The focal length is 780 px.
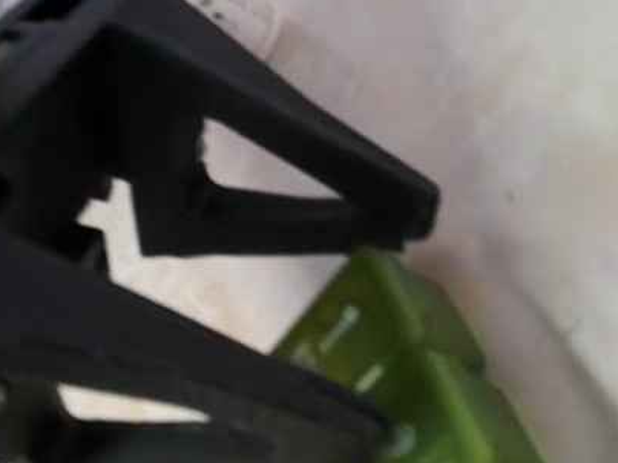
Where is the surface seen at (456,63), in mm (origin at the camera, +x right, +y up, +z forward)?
(38, 44, 201)

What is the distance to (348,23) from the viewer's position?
0.839ft

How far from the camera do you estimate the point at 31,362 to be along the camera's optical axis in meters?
0.107

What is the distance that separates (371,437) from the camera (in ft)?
0.395

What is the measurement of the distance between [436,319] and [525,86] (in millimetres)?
66

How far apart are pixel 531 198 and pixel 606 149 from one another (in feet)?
0.062

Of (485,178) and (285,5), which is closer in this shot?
(485,178)

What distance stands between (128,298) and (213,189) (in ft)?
0.272

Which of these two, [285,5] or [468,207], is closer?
[468,207]

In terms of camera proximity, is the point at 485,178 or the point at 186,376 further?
the point at 485,178

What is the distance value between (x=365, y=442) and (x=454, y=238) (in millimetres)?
66

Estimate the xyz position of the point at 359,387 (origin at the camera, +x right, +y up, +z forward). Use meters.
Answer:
(0.009, -0.028, 0.139)

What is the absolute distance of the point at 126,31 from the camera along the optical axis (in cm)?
15.7

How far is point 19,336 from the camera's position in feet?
0.342

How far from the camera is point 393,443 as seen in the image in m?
0.127

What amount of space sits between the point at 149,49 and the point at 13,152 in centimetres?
3.9

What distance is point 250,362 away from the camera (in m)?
0.117

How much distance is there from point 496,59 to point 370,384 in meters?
0.093

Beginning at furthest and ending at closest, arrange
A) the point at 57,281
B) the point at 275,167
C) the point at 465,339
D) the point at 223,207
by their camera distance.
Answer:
the point at 275,167
the point at 223,207
the point at 465,339
the point at 57,281

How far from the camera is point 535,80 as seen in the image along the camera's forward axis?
6.86 inches

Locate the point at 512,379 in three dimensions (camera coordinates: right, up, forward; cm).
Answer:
(3.9, -2.8, 14.5)

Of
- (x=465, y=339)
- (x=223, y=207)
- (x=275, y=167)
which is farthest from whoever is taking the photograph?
(x=275, y=167)

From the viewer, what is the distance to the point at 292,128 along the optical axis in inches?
6.32
